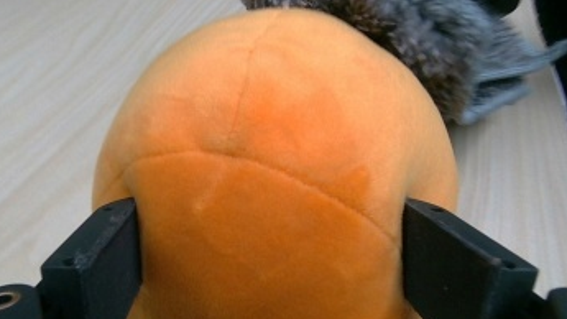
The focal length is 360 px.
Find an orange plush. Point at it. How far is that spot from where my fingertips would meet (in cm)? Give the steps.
Where the fingertips would meet: pixel (265, 219), depth ≈ 11.4 cm
Orange plush: pixel (276, 142), depth ≈ 8.0 cm
Forward = object depth - fingertip depth = 8.0 - 11.4 = -3.4 cm
Right of the fingertips ≈ 0.0 cm
Down from the fingertips ≈ -1.9 cm
Distance = √(forward² + right² + down²) = √((-3.4)² + 0.0² + (-1.9)²) = 3.9 cm
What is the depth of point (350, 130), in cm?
8.2
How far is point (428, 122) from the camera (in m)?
0.099
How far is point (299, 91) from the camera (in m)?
0.083
